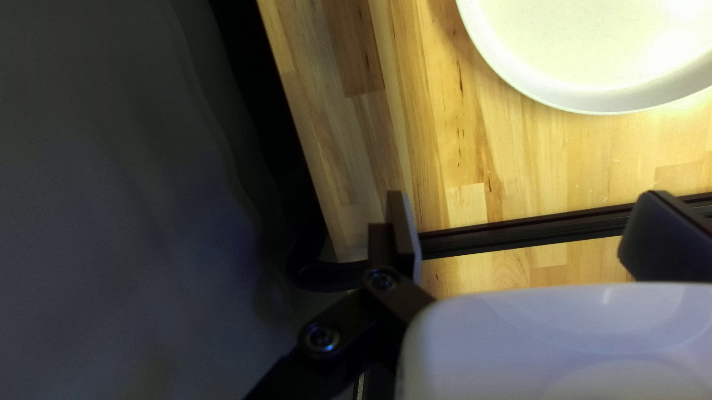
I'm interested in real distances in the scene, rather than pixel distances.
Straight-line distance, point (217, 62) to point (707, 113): 0.445 metres.
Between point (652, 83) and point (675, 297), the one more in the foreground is point (675, 297).
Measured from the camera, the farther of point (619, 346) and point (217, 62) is point (217, 62).
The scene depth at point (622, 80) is 0.300 metres.
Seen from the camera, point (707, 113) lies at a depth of 0.309 metres.
